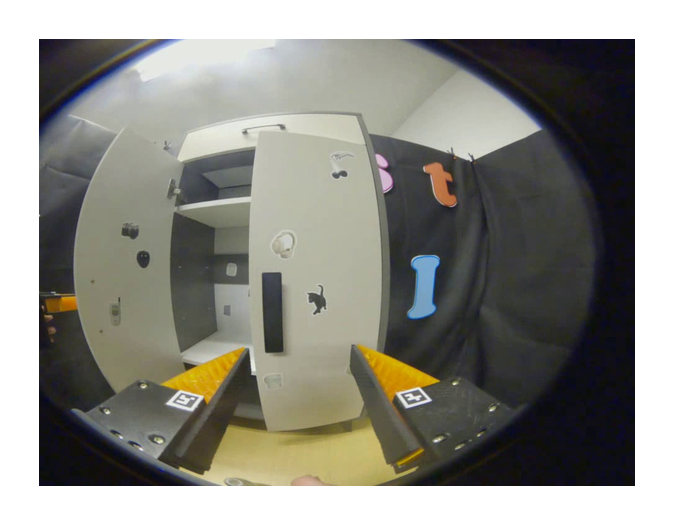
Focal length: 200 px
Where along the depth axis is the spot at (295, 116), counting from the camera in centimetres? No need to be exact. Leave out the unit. 43
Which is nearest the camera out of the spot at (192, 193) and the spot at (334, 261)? spot at (334, 261)
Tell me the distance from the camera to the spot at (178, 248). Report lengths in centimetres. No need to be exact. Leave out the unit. 41
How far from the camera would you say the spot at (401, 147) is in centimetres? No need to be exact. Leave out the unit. 83
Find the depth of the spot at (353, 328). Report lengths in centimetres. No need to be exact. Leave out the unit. 40
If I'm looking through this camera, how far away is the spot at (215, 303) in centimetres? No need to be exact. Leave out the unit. 65
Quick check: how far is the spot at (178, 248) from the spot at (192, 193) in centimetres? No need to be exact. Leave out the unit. 20
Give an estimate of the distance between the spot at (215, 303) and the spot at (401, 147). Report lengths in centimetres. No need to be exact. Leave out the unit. 119
